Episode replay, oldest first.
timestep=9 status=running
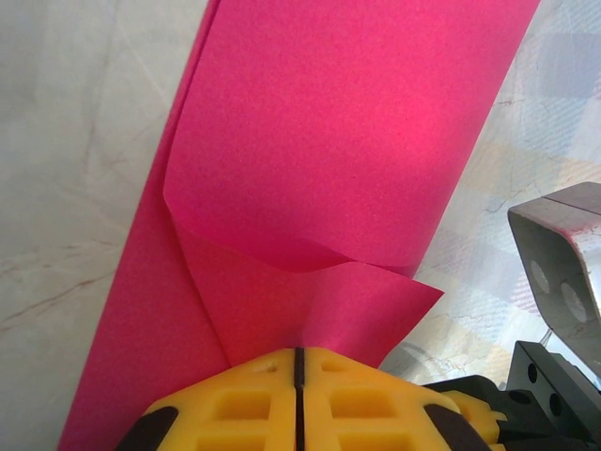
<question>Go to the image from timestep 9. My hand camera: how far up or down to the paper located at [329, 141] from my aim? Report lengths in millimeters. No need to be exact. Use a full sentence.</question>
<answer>The up/down offset of the paper located at [329, 141] from the tool axis, in the gripper's frame, is 55 mm up.</answer>
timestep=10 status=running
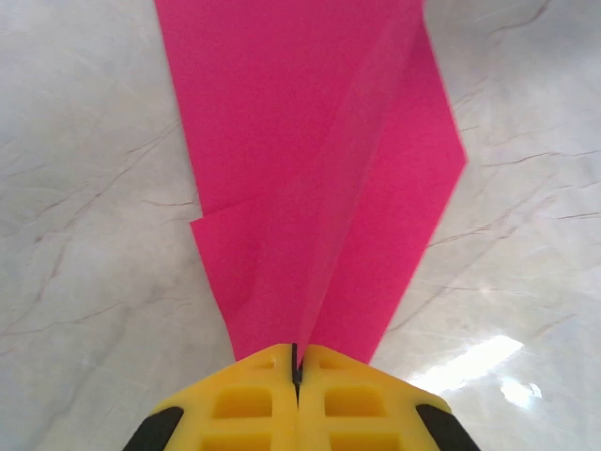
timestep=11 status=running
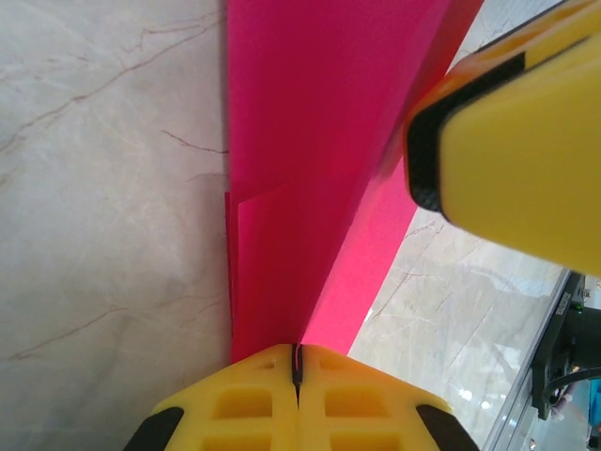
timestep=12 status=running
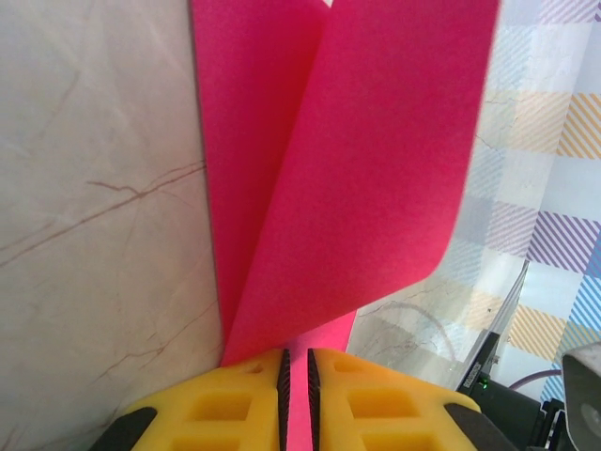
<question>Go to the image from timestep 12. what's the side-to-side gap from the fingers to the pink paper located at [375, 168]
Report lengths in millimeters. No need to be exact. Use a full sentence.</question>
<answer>The side offset from the fingertips to the pink paper located at [375, 168] works out to 15 mm right.</answer>
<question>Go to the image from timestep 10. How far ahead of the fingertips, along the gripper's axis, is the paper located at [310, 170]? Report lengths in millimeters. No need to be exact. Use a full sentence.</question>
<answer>Along the tool axis, the paper located at [310, 170] sits beyond the tool tip by 54 mm.</answer>
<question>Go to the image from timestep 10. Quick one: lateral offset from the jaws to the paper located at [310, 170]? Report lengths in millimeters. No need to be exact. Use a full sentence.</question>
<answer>Measured sideways from the fingers, the position of the paper located at [310, 170] is 5 mm right.</answer>
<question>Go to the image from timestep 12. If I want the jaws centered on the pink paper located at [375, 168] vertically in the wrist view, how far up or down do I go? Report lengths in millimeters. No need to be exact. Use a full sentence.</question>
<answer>In the tool frame, the up-or-down offset from the tool line to the pink paper located at [375, 168] is 51 mm up.</answer>
